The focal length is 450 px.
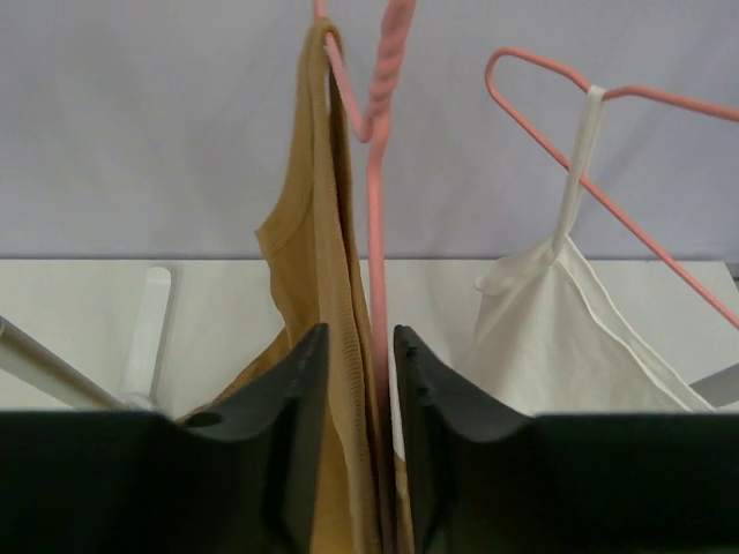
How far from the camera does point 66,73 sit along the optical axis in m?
0.334

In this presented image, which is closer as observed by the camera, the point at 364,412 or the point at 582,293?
the point at 364,412

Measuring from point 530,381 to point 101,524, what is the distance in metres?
0.402

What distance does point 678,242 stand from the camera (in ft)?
1.979

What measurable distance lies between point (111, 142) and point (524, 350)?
402 mm

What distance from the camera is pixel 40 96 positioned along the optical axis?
1.151 ft

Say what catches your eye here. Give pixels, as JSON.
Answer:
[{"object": "pink hanger", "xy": [375, 231]}]

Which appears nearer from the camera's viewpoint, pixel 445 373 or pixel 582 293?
pixel 445 373

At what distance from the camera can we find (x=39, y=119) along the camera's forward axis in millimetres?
370

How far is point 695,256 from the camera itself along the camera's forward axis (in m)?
0.635

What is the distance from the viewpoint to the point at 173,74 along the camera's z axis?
1.120 feet

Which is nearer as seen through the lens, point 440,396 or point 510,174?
point 440,396

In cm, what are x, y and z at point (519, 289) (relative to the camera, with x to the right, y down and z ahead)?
(11.4, 0.6, 34.8)

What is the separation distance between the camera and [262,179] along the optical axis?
450 millimetres

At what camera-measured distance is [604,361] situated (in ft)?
1.071

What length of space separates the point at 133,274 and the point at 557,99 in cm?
50.7

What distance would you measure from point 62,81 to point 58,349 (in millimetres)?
303

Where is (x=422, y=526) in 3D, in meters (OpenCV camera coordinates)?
(0.009, 0.045, 0.082)
